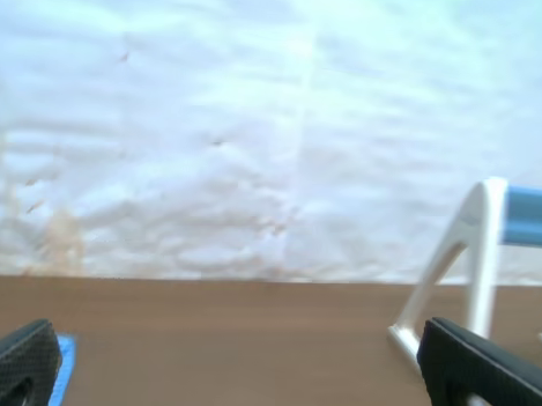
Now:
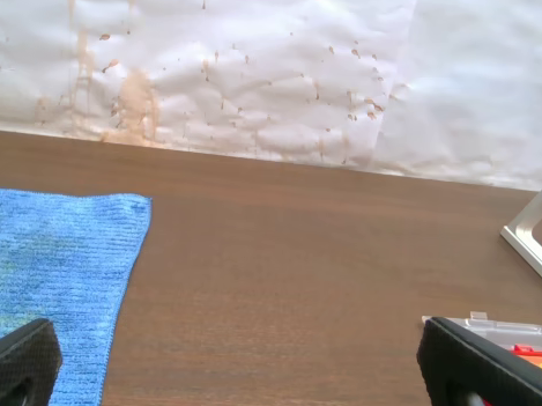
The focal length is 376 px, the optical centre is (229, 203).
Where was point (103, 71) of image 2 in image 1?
[28, 211]
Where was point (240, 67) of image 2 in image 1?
[157, 202]
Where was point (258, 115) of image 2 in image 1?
[176, 240]
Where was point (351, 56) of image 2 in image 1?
[252, 188]
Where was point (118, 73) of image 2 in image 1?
[43, 213]
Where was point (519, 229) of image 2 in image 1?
[403, 327]
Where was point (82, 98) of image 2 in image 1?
[6, 237]
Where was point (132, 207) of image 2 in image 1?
hidden
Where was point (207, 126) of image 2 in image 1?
[129, 253]
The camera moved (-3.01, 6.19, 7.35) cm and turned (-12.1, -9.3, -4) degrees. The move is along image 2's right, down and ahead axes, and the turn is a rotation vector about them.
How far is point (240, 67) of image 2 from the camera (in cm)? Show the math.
Match in image 1: (157, 202)
Lens distortion: small
Without the rotation = (157, 202) rotated by (12.1, 9.3, 4) degrees = (221, 119)
Shift in y = 119 - 67 = 52 px
Pixels from centre = 119 - 203 = -84 px
Depth = (focal length * move down - pixels from centre * move ahead) / shift = (376 * 6.19 - (-84) * 7.35) / 52 = (2327.44 - (-617.4)) / 52 = 2944.84 / 52 = 56.6 cm
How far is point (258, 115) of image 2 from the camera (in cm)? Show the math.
Match in image 1: (176, 240)
Lens distortion: small
Without the rotation = (176, 240) rotated by (12.1, 9.3, 4) degrees = (238, 159)
Shift in y = 159 - 115 = 44 px
Pixels from centre = 159 - 203 = -44 px
Depth = (focal length * move down - pixels from centre * move ahead) / shift = (376 * 6.19 - (-44) * 7.35) / 44 = (2327.44 - (-323.4)) / 44 = 2650.84 / 44 = 60.2 cm
